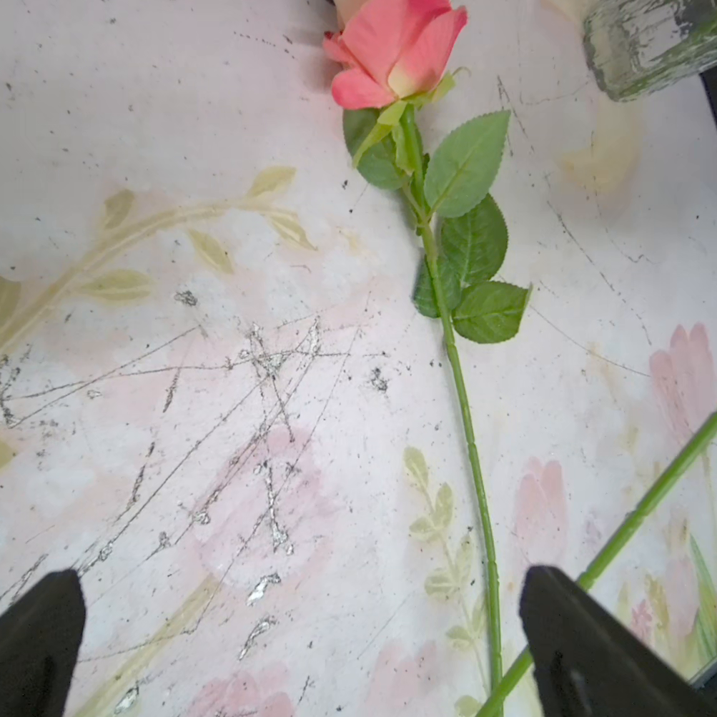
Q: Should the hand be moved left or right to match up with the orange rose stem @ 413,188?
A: right
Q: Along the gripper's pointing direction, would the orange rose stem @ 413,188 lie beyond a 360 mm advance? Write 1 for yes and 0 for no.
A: 0
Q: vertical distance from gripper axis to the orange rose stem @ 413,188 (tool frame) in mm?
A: up 32 mm
